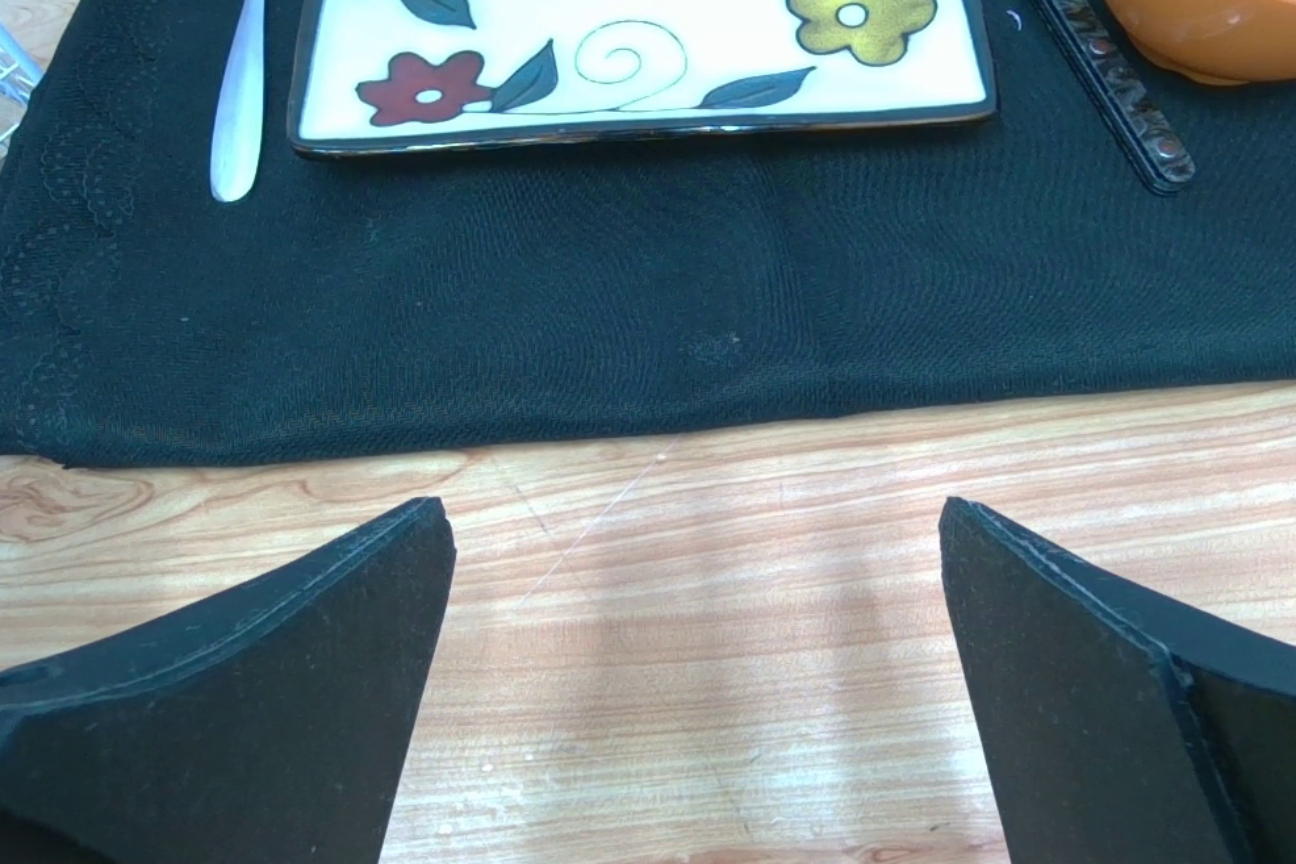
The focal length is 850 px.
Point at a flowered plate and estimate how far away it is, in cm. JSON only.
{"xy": [638, 45], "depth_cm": 27.3}
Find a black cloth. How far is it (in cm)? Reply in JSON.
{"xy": [756, 330], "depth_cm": 22.9}
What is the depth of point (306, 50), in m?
0.260
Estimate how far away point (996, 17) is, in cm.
28.8
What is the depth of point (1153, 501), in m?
0.221
